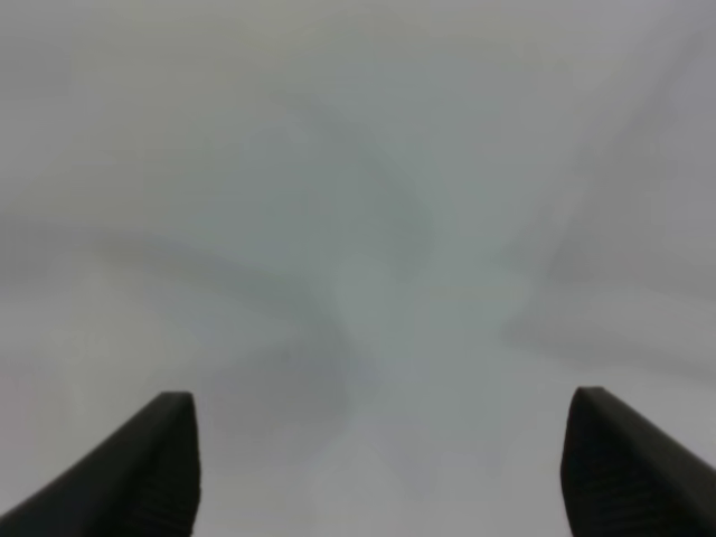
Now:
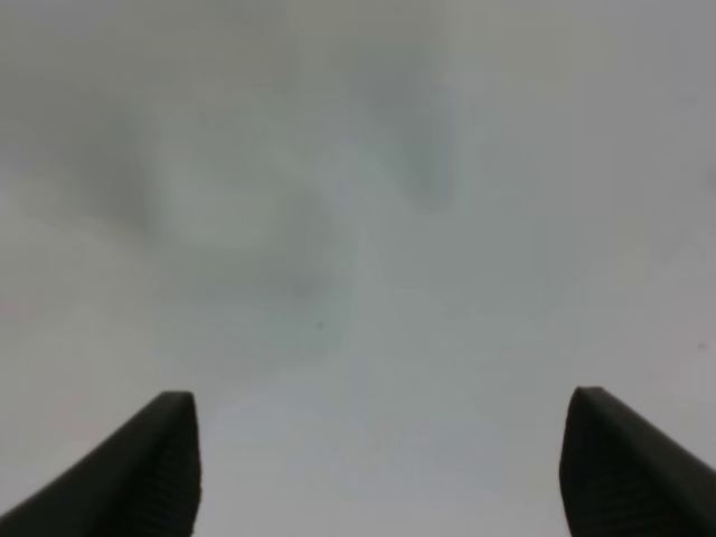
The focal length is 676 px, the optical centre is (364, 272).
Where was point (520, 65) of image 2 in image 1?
[334, 302]
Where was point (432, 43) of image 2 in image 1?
[244, 300]
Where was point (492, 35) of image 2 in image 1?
[301, 280]
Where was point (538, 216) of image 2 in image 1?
[385, 448]
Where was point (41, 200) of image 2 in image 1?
out of view
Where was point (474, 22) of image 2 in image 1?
[282, 273]
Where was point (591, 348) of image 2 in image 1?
out of view
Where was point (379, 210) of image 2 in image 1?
[220, 475]
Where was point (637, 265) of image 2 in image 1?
[501, 481]
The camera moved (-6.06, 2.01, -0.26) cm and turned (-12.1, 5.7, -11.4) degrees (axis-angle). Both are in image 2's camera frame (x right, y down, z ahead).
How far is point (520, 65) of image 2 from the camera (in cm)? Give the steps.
In image 1: (334, 302)
Lens distortion: small
Without the rotation = (334, 302) rotated by (12.1, -5.7, 11.4) degrees = (274, 145)
Shift in x = 274 - 520 = -246 px
Pixels from centre = 274 - 364 = -90 px
Depth = (focal length × move right - pixels from centre × move ahead) / shift = (676 × (-6.06) - (-90) × (-0.26)) / (-246) = (-4096.56 - 23.4) / (-246) = -4119.96 / (-246) = 16.7 cm
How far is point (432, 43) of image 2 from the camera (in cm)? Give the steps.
In image 1: (244, 300)
Lens distortion: small
Without the rotation = (244, 300) rotated by (12.1, -5.7, 11.4) degrees = (182, 123)
Shift in x = 182 - 432 = -250 px
Pixels from centre = 182 - 364 = -182 px
Depth = (focal length × move right - pixels from centre × move ahead) / shift = (676 × (-6.06) - (-182) × (-0.26)) / (-250) = (-4096.56 - 47.32) / (-250) = -4143.88 / (-250) = 16.6 cm
